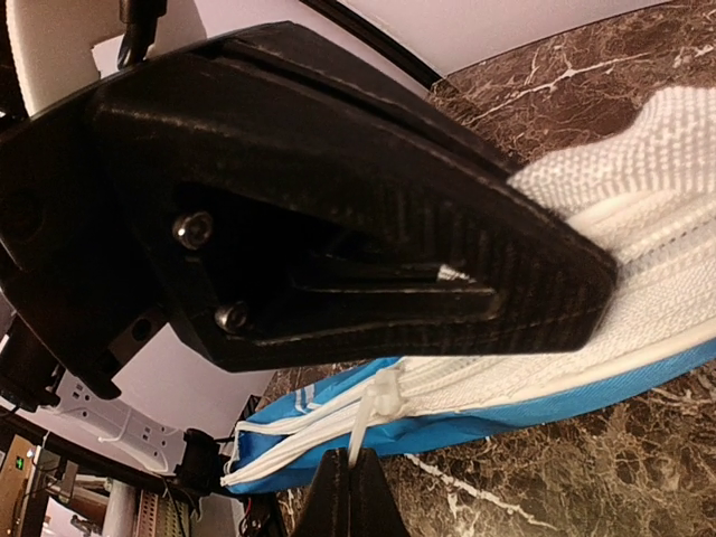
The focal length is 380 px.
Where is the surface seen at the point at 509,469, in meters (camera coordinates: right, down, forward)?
(0.107, 0.133, 0.215)

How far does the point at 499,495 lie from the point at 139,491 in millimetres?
793

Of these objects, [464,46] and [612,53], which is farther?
[464,46]

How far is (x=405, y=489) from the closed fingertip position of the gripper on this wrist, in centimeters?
23.4

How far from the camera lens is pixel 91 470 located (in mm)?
603

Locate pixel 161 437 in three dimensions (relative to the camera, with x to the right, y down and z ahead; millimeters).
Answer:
(-250, 226, 440)

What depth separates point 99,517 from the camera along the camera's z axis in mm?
951

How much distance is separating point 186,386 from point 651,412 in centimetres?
71.5

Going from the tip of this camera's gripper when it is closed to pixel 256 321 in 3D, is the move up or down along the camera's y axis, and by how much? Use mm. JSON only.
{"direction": "up", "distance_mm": 41}

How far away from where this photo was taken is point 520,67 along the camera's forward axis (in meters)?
0.420

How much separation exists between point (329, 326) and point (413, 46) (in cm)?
72.8

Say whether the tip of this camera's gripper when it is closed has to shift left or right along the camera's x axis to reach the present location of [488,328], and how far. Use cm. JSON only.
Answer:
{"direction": "right", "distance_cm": 2.1}

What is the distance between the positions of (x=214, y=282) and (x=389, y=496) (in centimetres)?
5.5

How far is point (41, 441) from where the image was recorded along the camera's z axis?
0.553 metres

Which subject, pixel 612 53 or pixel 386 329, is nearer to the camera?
pixel 386 329

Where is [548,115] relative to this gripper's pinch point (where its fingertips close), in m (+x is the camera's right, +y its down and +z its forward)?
(0.207, -0.211, 0.245)

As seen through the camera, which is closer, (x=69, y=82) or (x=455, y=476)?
(x=69, y=82)

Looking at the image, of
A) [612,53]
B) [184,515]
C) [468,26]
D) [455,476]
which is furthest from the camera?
[184,515]

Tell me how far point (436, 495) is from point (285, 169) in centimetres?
28.6

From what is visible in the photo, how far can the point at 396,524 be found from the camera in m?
0.060

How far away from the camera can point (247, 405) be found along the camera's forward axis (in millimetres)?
704

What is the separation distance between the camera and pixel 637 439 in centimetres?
15.4

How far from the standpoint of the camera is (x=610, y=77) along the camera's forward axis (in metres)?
0.275

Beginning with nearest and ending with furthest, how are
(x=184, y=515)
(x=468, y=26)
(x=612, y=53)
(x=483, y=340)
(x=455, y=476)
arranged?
(x=483, y=340) < (x=455, y=476) < (x=612, y=53) < (x=468, y=26) < (x=184, y=515)

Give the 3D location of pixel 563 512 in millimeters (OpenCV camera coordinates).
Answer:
(125, 142, 167)

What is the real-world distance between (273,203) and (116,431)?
49.4 centimetres

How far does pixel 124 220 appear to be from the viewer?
0.065m
